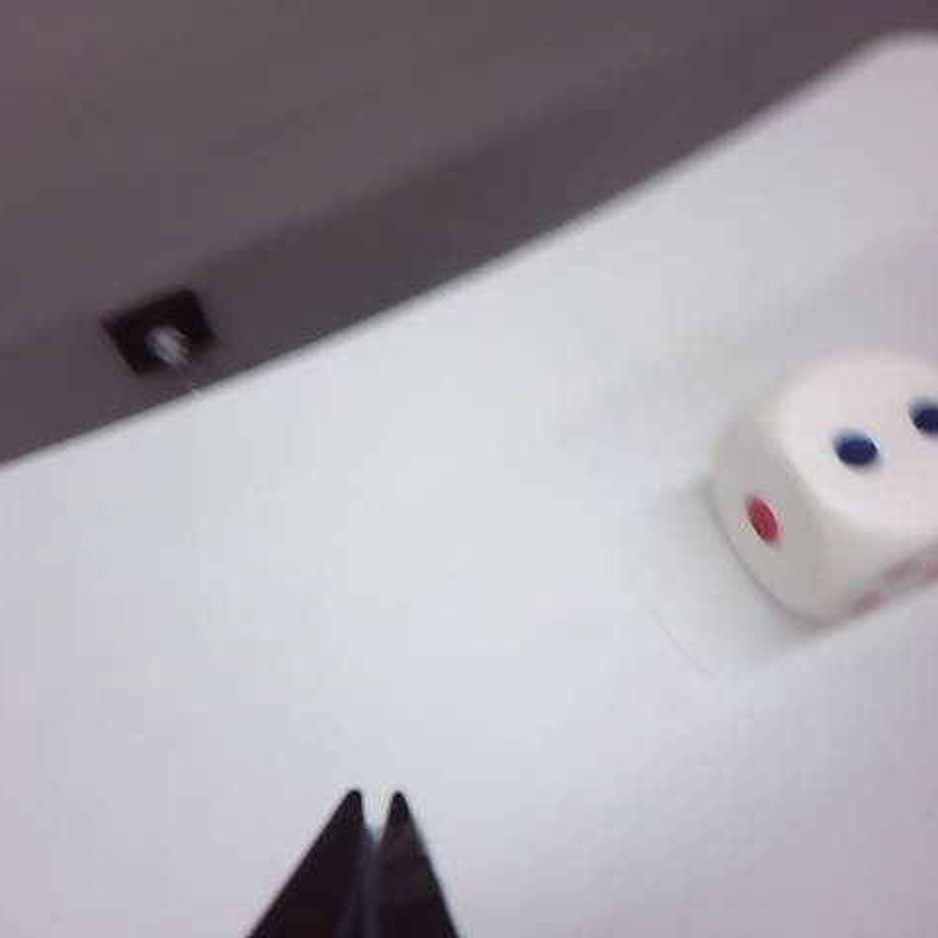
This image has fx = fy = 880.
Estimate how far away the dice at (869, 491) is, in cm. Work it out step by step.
Real span ≈ 8.4 cm
Endpoints: (802, 372), (917, 577)
Span in the image = √((917 - 802)² + (577 - 372)²) = 235 px
Depth = focal length · real span / span in the image = 880 · 8.4 / 235 = 31.5 cm
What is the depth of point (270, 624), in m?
0.376
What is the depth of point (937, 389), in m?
0.324
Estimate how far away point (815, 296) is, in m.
0.452
